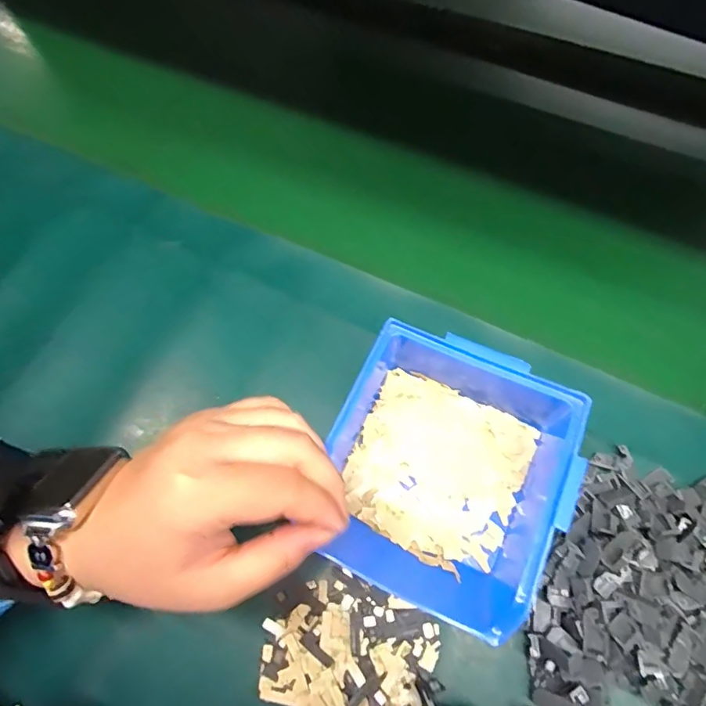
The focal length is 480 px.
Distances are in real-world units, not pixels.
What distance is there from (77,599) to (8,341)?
23.9 cm

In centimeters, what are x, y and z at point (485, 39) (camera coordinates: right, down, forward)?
(13.5, -32.0, 48.9)

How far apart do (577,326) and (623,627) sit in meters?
0.205

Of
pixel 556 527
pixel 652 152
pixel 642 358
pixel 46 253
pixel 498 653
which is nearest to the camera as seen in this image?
pixel 556 527

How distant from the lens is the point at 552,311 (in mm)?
380

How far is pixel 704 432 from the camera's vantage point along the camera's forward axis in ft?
1.023

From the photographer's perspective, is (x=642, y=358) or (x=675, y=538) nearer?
(x=675, y=538)

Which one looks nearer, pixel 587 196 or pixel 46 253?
pixel 46 253

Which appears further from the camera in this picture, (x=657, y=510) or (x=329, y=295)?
(x=329, y=295)

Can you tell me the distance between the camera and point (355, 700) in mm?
256

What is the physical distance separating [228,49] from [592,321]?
0.582 meters

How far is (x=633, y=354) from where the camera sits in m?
0.352

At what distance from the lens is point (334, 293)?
14.61 inches

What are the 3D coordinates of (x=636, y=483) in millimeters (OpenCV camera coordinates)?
(174, 80, 294)

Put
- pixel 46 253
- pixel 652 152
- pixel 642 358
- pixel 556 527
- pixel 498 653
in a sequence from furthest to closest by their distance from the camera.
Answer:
pixel 652 152
pixel 46 253
pixel 642 358
pixel 498 653
pixel 556 527

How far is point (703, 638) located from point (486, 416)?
0.159 metres

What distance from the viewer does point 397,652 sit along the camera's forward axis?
0.268 metres

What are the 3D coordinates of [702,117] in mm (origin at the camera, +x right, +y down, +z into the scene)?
(350, -235, 479)

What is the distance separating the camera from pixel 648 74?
46.6 centimetres

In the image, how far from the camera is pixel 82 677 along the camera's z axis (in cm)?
27.7

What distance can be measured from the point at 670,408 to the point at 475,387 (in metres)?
0.133

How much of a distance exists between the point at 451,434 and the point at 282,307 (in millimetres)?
164

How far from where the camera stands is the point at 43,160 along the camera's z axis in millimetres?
416
